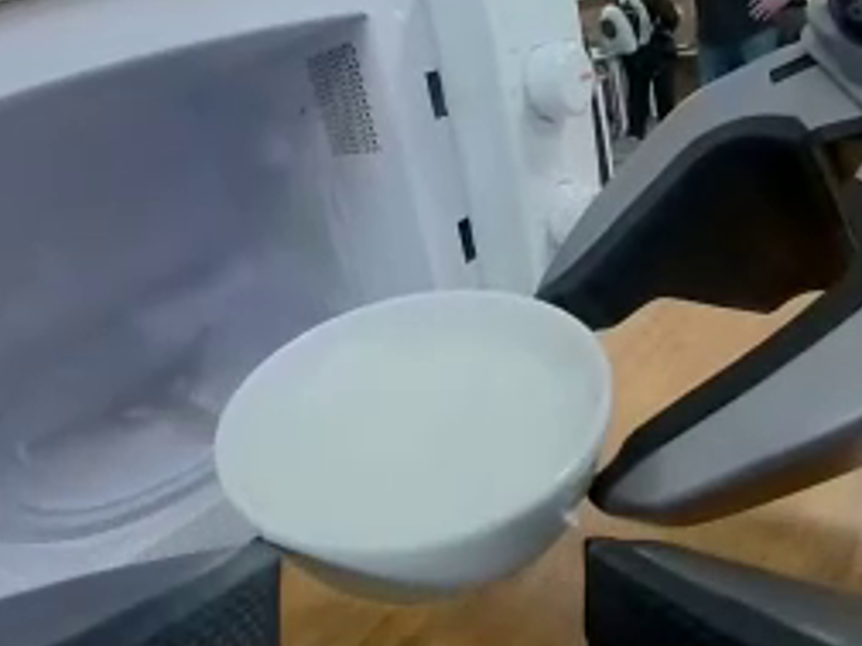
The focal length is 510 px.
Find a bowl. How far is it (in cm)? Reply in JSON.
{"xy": [415, 432], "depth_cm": 11.8}
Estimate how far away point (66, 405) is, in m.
0.30
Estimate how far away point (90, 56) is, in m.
0.14
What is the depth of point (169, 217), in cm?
41.4
